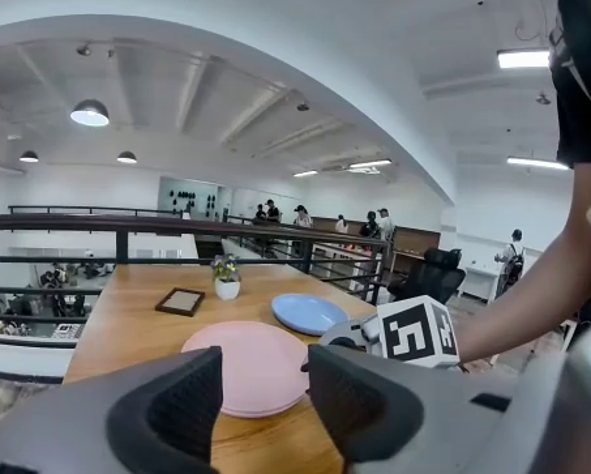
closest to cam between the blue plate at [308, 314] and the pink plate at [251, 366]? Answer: The pink plate
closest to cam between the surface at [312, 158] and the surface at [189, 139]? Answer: The surface at [189, 139]
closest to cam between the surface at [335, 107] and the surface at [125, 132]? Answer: The surface at [335, 107]
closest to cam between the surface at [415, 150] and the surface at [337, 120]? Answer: The surface at [415, 150]
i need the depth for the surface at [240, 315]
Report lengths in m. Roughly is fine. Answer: Around 0.5 metres
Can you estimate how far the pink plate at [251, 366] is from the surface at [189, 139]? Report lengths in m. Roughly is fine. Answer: Around 6.4 metres
